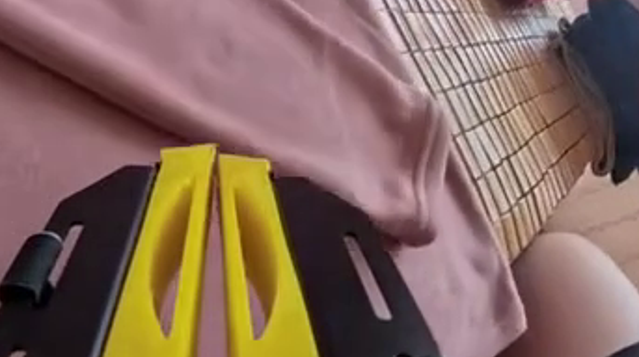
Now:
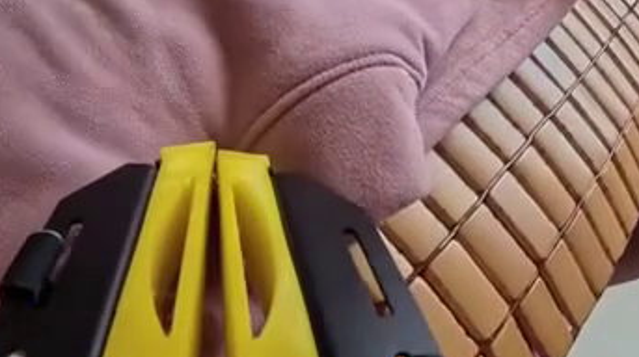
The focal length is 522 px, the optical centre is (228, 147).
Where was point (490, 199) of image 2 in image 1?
hidden
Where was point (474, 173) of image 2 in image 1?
hidden
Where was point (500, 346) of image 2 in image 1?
out of view
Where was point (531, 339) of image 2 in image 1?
out of view
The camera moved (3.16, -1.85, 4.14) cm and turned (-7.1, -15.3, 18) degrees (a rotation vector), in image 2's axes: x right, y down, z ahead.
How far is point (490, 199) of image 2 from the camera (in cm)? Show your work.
In image 1: hidden, so can't triangulate
Depth ≈ 19.8 cm
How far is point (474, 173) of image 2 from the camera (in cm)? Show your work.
In image 1: hidden, so can't triangulate
Depth ≈ 20.1 cm
